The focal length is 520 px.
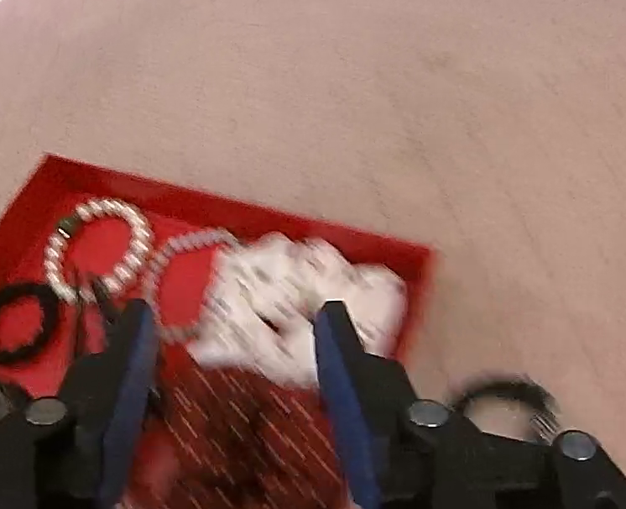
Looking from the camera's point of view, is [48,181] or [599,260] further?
[48,181]

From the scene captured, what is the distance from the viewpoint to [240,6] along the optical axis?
0.39 m

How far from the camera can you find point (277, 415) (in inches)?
6.95

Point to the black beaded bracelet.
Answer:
[503,390]

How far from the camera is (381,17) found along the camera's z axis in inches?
13.75

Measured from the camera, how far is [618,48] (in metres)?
0.30

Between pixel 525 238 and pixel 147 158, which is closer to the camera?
pixel 525 238

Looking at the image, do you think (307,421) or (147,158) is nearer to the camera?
(307,421)

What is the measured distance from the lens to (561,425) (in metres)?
0.20

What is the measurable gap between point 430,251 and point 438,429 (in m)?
0.14

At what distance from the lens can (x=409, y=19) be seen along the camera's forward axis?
13.48 inches

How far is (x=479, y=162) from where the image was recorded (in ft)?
0.90

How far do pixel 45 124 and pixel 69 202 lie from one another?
104 mm

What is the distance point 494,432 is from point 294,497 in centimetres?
9.3

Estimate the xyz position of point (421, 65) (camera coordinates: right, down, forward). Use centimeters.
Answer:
(7.4, -12.1, 31.8)

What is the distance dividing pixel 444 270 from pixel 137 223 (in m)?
0.17

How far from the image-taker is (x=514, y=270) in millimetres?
242

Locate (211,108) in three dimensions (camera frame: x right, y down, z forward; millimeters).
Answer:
(-67, -97, 328)
